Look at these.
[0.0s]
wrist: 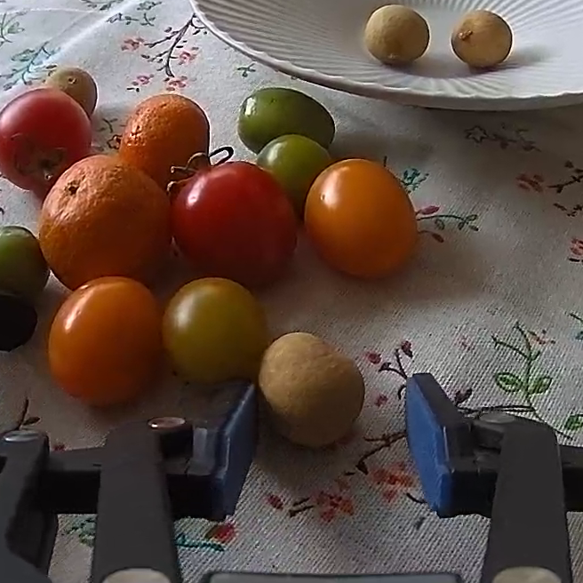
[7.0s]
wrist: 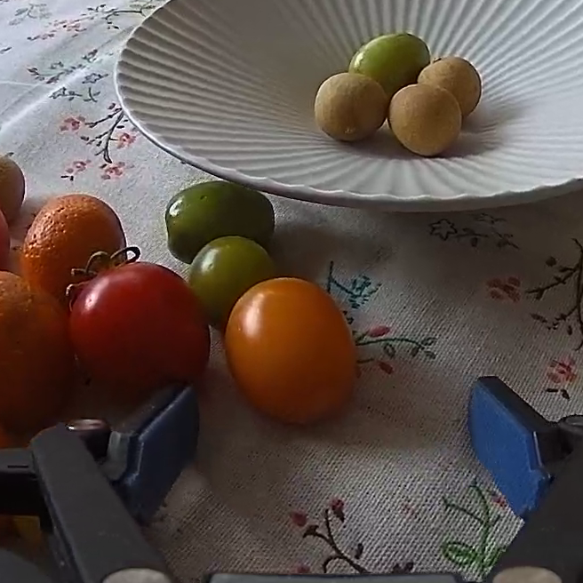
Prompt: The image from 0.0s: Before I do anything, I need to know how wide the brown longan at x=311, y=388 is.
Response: About 26 millimetres.

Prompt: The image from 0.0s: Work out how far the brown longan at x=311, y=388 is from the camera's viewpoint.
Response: I'd say 147 millimetres.

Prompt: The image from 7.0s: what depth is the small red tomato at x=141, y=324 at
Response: It's about 152 millimetres away.

